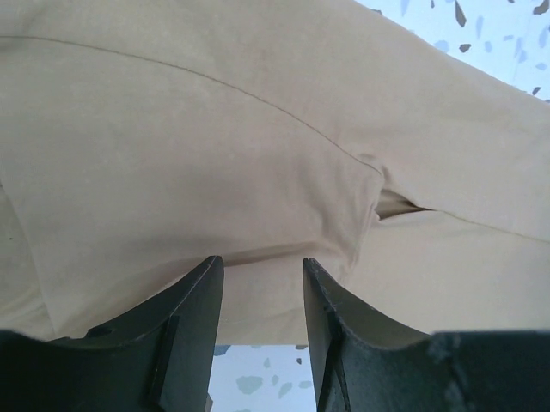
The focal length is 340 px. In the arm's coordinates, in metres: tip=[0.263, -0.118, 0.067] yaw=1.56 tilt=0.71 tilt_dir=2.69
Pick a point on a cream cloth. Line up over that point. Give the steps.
Cream cloth: at (178, 132)
Where the gripper would land: (233, 231)
Gap right in the image ≈ -0.029 m
Gap up in the image ≈ 0.057 m
Image right, in the arm's axes = (cos(yaw), sin(yaw)) = (cos(1.56), sin(1.56)) = (0.011, 1.000)
Image up, in the arm's axes = (-sin(yaw), cos(yaw)) = (-1.000, 0.011)
Move = gap right × image right + gap up × image up = -0.029 × (0.011, 1.000) + 0.057 × (-1.000, 0.011) = (-0.057, -0.028) m
Target = tip + move = (0.263, -0.118) + (-0.057, -0.028) = (0.206, -0.146) m
Distance to move = √((-0.057)² + (-0.028)²) = 0.064 m
Already lined up (within 0.02 m)? 0.064 ≥ 0.02, so no
